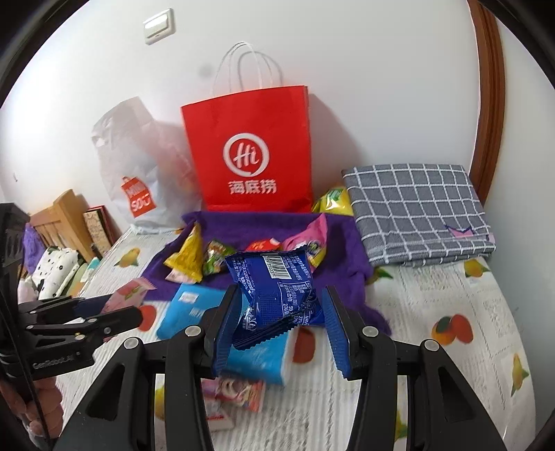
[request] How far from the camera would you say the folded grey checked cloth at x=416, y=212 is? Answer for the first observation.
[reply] 36.2 cm
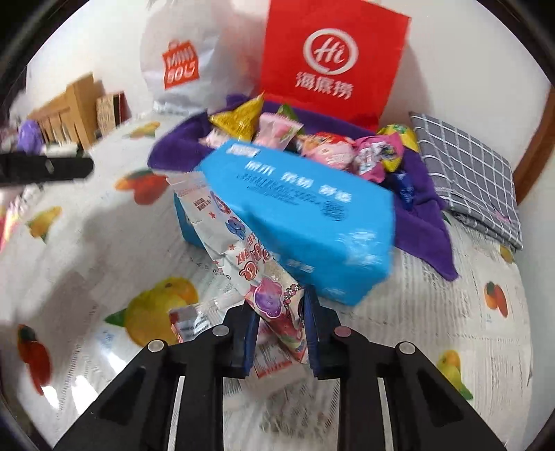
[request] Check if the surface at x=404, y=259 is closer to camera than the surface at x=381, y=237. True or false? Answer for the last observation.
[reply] false
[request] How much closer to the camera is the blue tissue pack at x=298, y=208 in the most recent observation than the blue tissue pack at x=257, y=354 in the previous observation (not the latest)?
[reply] 5.1 cm
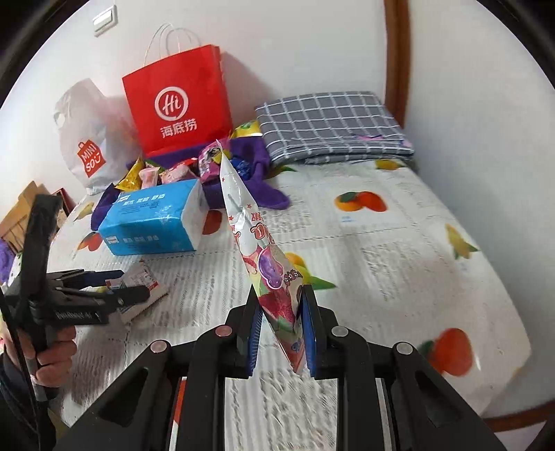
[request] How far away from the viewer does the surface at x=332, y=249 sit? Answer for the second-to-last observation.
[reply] 11.9 cm
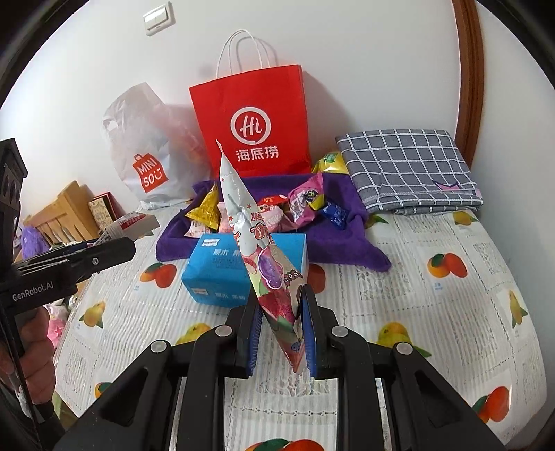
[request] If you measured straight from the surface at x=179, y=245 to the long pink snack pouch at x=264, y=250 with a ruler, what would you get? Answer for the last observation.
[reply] 29.3 cm
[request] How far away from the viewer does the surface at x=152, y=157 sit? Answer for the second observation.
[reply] 22.1 cm
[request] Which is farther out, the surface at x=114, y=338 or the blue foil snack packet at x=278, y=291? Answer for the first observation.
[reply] the surface at x=114, y=338
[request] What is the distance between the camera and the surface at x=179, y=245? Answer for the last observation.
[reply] 33.7 cm
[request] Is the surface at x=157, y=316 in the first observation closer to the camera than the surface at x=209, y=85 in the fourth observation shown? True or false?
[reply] true
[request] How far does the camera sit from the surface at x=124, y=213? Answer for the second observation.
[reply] 17.9 cm
